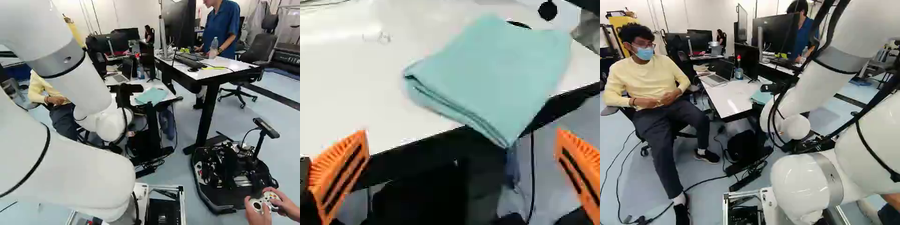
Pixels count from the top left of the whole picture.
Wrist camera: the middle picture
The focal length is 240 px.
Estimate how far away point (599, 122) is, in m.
1.307
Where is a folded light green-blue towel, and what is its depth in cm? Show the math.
Position in the image: (495, 75)
Opposite edges: (447, 43), (549, 98)
Apparent span = sqrt((549 - 447)**2 + (98 - 43)**2) = 116 px
True span ~ 18.4 cm
Distance from the camera = focal length * true span / apparent span = 240 * 18.4 / 116 = 38.1 cm
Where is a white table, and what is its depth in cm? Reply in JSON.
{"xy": [329, 104], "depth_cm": 31.7}
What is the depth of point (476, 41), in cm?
41.8
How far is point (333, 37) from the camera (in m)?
0.454
